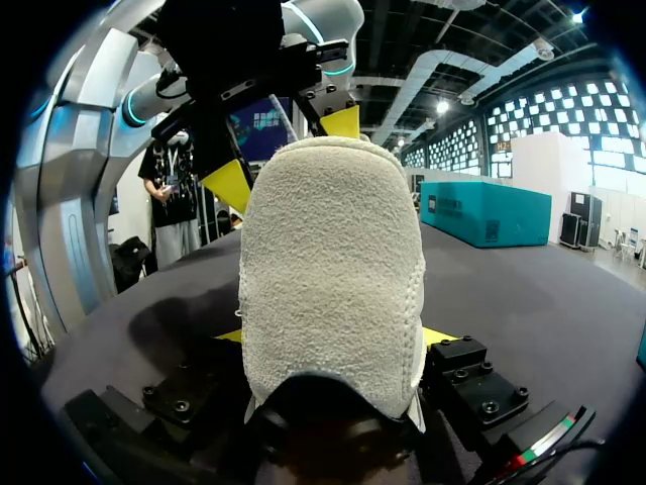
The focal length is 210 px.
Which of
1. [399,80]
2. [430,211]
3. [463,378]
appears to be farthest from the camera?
[399,80]

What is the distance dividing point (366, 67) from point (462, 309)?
250.40 inches

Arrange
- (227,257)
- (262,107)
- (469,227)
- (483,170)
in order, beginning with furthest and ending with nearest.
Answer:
(483,170) → (262,107) → (469,227) → (227,257)

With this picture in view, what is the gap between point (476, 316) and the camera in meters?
0.17

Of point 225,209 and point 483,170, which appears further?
point 483,170

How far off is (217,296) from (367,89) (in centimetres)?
701.2

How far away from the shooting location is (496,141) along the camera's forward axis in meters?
4.43

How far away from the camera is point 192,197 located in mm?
1177

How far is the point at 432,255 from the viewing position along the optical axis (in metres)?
0.35

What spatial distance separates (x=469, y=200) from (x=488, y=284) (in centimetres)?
25.2

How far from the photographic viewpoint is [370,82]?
4.61m

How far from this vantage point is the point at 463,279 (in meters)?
0.25

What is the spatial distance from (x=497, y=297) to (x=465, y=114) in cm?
765.5

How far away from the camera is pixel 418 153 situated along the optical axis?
6.67 meters

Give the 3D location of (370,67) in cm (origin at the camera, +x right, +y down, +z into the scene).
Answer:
(91.9, -485.8, 411.1)

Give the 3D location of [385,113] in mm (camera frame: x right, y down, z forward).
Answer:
(1651, -4595, 6081)

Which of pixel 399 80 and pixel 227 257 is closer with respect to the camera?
pixel 227 257

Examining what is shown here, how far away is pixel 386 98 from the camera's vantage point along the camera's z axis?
523.5 centimetres

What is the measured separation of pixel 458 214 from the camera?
17.81 inches

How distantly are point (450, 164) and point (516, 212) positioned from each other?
7019 mm

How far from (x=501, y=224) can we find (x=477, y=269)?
0.615 feet

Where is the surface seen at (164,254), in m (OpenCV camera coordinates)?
(-1.139, 0.038, 1.062)

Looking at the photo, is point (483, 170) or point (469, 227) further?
point (483, 170)
